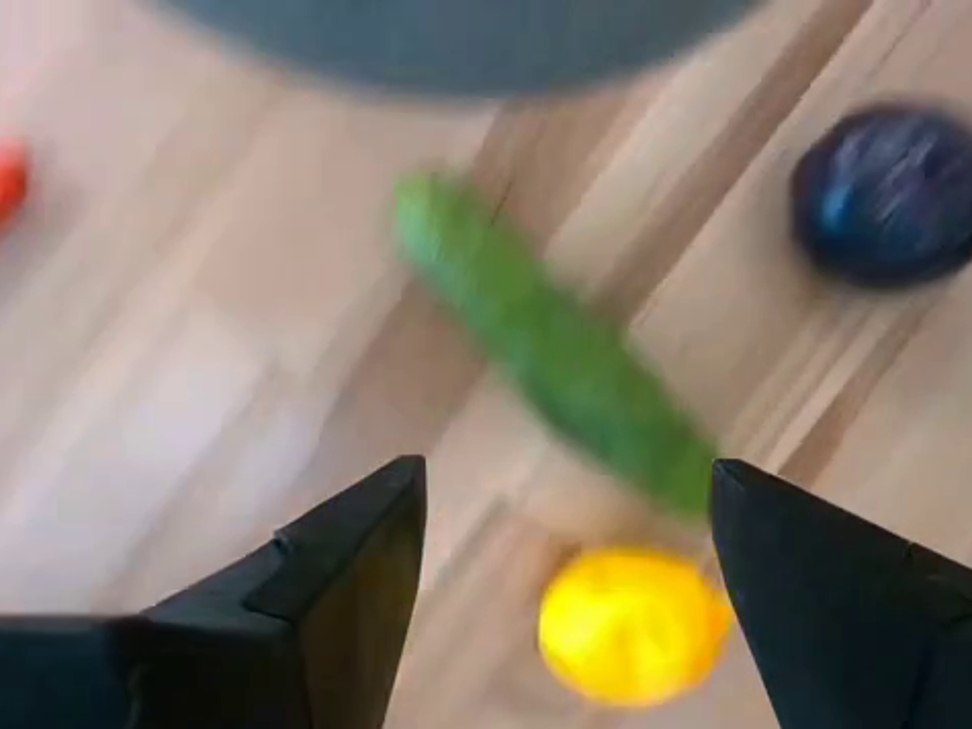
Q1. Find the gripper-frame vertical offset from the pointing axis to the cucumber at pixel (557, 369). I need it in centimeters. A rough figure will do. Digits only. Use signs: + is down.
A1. +2

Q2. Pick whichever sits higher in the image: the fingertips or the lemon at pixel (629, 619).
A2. the fingertips

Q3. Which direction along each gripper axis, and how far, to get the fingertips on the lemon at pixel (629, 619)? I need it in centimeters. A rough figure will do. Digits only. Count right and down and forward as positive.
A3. [+3, +10, +9]

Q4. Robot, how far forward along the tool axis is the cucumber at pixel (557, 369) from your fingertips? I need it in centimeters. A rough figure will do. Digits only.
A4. 12

